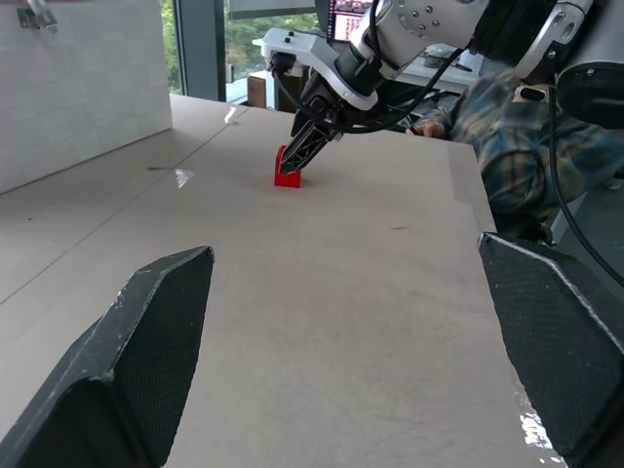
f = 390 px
Operator: What's the z-distance of the spot at (227, 177) from the camera? Round it. Don't use digits.
Robot: forty-five centimetres
Operator: Check if the spot at (129, 444) is closer to camera than the spot at (27, 275).
Robot: yes
Operator: how far is the spot at (227, 177) from the spot at (569, 299) in real life
Round it. Don't use digits.
Robot: forty-two centimetres
Operator: How much farther into the scene does the spot at (265, 42) lie than the spot at (569, 299)? Round it. Don't use digits.
Robot: thirty centimetres
Operator: From the spot at (129, 444), how far is the spot at (27, 275)? Round it. Don't use digits.
Robot: thirty-one centimetres
Operator: Say the depth of the spot at (284, 372). Round it. Don't use digits.
Robot: twenty-five centimetres
Operator: I'd like to know the distance between the spot at (265, 42) and the spot at (284, 372). Round it. Don't use digits.
Robot: thirty centimetres
Operator: For this image, determine the depth of the spot at (150, 129). Round it. Don't use digits.
Robot: fifty-four centimetres
